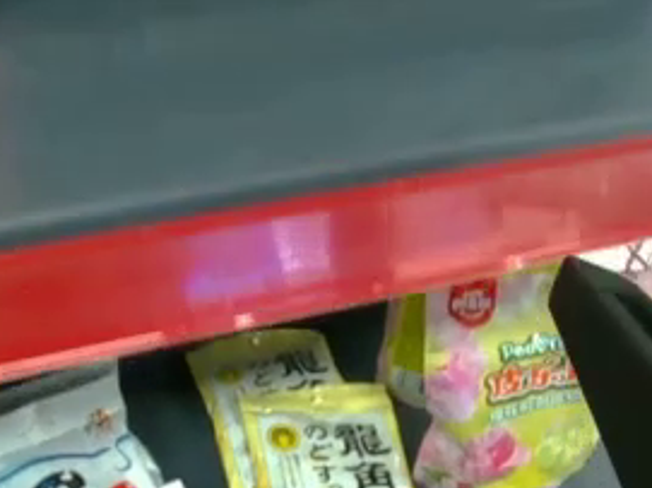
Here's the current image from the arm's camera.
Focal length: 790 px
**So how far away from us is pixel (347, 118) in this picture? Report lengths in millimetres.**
About 299 millimetres

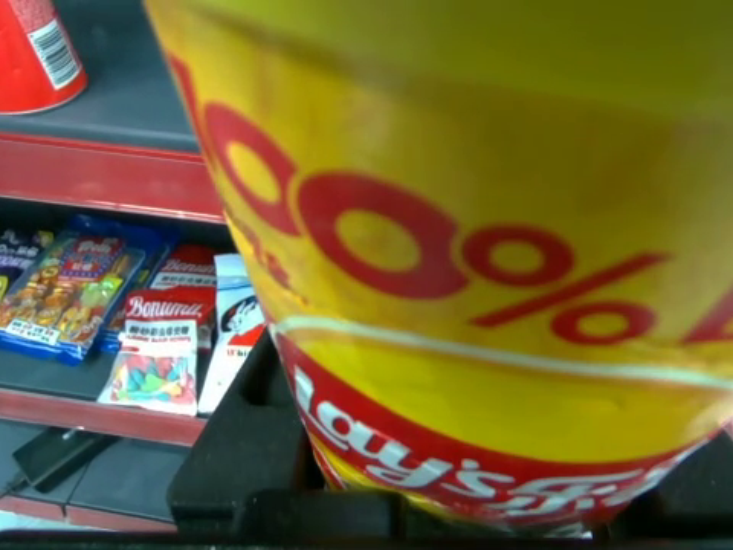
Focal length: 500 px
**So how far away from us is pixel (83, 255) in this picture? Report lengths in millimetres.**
About 782 millimetres

